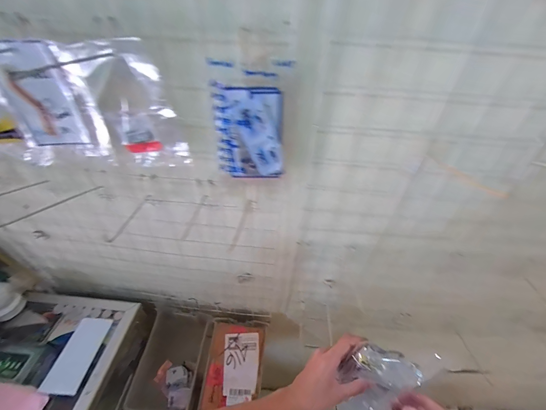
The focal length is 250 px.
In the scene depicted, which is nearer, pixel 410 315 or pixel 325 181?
pixel 325 181

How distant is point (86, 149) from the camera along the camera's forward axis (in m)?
0.40

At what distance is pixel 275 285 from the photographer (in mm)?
695

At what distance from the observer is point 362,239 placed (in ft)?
1.84

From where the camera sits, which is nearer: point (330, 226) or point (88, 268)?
point (330, 226)

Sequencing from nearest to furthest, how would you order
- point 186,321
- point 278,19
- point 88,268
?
point 278,19
point 88,268
point 186,321

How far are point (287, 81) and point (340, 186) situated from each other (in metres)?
0.22

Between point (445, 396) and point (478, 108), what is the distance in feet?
5.30

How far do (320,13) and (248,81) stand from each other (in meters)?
0.11

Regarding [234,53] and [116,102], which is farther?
[116,102]

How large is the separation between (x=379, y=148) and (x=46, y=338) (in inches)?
36.22

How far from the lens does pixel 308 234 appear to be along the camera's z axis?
1.828 feet

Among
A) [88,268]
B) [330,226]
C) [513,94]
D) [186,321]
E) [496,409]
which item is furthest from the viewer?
[496,409]

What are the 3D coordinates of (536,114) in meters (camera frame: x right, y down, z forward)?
(0.372, -0.127, 0.353)

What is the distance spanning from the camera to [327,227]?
1.779 feet

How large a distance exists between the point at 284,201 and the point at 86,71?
0.36 meters

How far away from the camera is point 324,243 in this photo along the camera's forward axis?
577 mm

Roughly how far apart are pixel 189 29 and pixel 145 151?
193 mm

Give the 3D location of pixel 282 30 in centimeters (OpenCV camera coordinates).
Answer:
(1.1, -21.0, 30.1)

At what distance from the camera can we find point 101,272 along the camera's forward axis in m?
0.72

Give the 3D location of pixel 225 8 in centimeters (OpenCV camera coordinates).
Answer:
(-5.4, -22.6, 28.8)

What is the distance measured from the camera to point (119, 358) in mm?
692

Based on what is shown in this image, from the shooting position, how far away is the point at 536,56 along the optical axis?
0.31 meters
